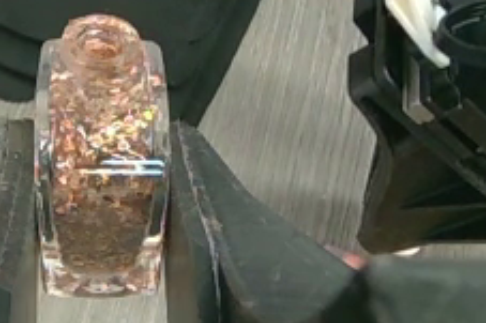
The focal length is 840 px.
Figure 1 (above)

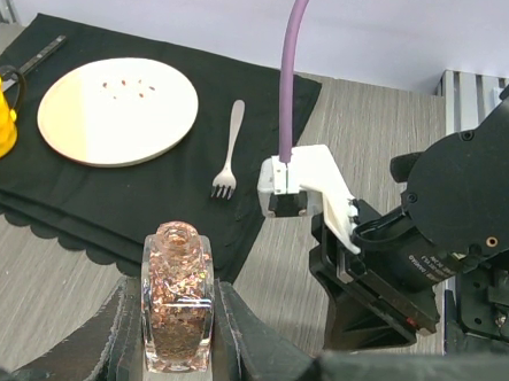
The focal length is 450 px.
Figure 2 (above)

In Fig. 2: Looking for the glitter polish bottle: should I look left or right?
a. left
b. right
a.
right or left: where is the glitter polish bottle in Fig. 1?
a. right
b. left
b.
